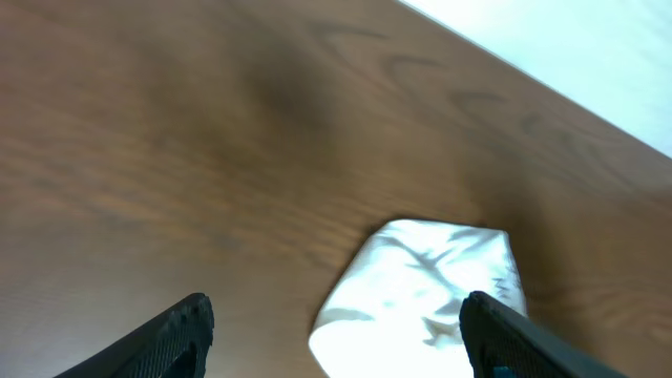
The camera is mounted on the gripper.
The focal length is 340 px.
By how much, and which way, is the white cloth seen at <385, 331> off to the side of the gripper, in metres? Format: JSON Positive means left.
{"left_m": -0.041}
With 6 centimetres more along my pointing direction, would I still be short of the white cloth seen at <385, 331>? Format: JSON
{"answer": true}
